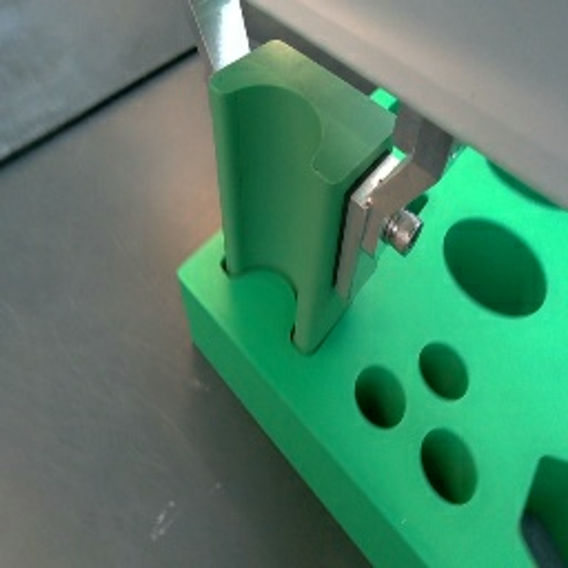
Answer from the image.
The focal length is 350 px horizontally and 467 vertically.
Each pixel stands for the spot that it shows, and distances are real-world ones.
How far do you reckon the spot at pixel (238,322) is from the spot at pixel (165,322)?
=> 8 centimetres
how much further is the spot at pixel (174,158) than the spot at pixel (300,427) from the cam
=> 15 centimetres
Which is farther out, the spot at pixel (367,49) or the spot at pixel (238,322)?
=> the spot at pixel (238,322)
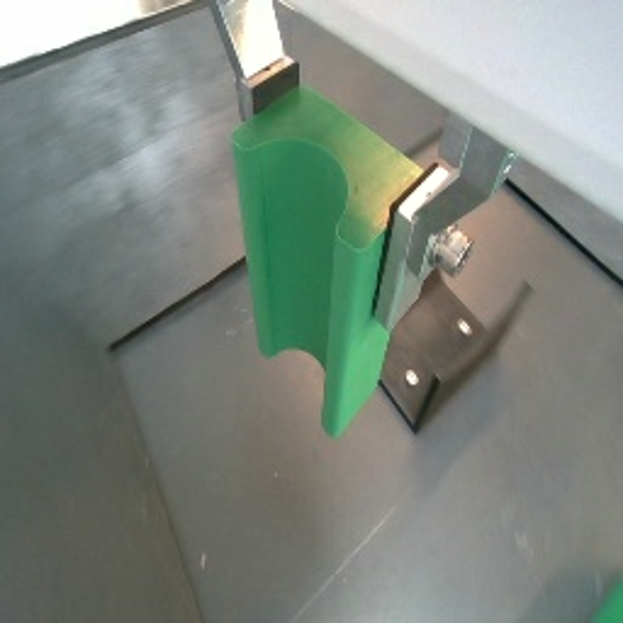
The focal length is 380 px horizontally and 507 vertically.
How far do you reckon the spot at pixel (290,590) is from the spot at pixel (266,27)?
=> 28 centimetres
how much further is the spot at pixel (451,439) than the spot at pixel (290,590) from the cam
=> 6 centimetres
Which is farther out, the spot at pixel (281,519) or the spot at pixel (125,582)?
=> the spot at pixel (281,519)
